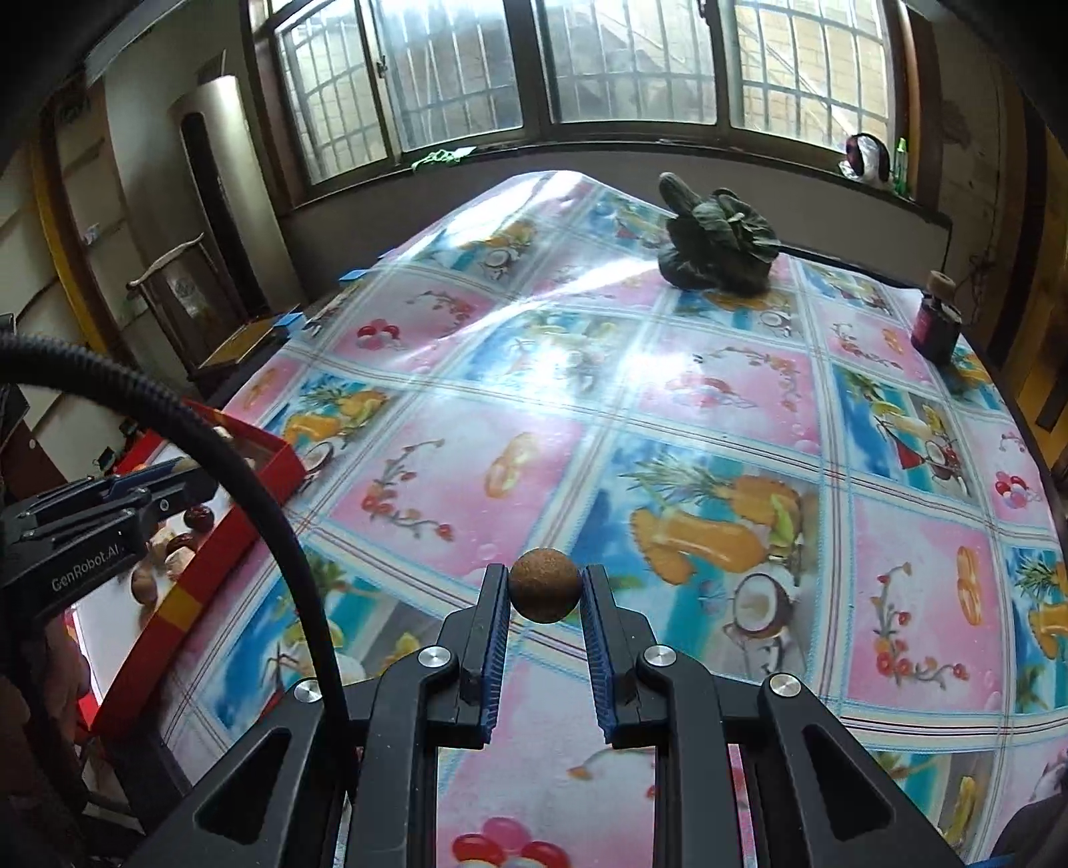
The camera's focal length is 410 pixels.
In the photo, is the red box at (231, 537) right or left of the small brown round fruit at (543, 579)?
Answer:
Left
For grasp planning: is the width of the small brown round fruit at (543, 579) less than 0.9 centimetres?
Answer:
No
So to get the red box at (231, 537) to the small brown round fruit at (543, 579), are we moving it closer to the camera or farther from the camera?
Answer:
Closer
